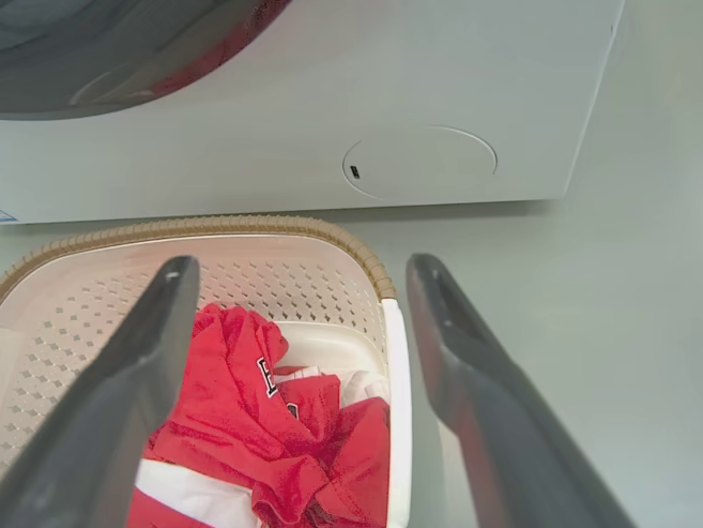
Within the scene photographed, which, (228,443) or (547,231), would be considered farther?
(547,231)

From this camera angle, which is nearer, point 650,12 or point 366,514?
point 366,514

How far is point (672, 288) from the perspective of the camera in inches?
16.36

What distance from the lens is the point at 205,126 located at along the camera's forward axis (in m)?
0.385

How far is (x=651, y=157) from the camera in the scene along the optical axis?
46.8 cm

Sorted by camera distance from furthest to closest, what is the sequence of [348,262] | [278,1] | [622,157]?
1. [622,157]
2. [348,262]
3. [278,1]

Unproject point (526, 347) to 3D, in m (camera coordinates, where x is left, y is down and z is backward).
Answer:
(-0.137, 0.065, -0.421)

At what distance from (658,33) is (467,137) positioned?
0.291m

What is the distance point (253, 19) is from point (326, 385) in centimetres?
22.6

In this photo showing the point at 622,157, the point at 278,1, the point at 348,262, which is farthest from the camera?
the point at 622,157

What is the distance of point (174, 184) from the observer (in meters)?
0.454

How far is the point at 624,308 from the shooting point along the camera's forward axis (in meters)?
0.417

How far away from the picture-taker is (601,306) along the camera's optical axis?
0.422 metres

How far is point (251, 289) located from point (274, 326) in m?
0.047

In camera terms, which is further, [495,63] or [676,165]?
[676,165]

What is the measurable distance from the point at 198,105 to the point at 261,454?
0.238 m

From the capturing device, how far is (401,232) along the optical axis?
0.491 meters

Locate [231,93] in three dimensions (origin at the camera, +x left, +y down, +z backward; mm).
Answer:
(81, -116, -351)

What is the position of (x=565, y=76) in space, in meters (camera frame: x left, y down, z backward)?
(-0.131, -0.115, -0.328)

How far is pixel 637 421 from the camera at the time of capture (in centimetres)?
38.0

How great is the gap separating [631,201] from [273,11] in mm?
346

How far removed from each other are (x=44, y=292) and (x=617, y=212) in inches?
18.27

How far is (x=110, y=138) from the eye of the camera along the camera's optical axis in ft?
1.301
